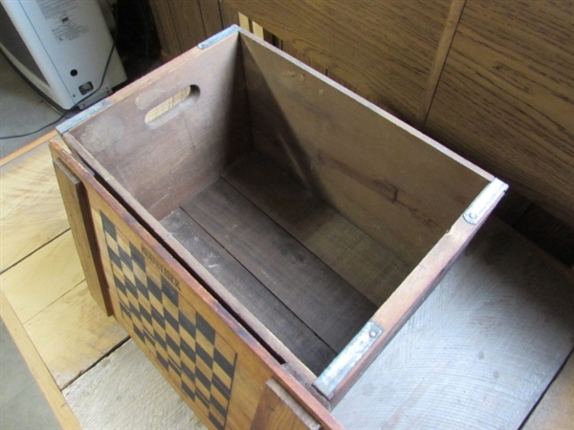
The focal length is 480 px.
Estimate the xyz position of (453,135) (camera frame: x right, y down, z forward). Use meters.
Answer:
(0.25, -0.12, 0.73)

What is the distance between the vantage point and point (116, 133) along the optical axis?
74 centimetres

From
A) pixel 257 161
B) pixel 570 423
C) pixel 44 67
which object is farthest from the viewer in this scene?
pixel 44 67

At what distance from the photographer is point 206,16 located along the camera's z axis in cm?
111

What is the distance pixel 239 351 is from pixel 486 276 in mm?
462

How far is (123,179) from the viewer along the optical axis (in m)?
0.80

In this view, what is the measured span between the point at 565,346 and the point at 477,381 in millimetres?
148

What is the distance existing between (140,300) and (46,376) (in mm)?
294

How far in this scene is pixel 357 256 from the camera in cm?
83

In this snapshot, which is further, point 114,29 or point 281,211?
point 114,29

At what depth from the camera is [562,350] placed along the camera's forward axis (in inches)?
28.0

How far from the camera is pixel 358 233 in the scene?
0.87m

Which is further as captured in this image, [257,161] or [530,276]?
[257,161]

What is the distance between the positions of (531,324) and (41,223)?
3.12 ft

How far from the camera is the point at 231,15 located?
41.0 inches

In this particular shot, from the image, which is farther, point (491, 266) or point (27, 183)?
point (27, 183)

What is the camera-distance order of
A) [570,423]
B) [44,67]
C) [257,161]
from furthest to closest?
[44,67]
[257,161]
[570,423]

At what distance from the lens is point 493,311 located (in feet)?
2.43

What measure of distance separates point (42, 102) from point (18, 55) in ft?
0.52

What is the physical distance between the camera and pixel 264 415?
509 mm

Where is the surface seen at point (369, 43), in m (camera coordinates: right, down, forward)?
(0.13, -0.27, 0.76)

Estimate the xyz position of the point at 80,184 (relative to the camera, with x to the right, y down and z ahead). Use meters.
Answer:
(-0.27, -0.04, 0.63)

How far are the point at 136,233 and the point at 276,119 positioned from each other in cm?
41
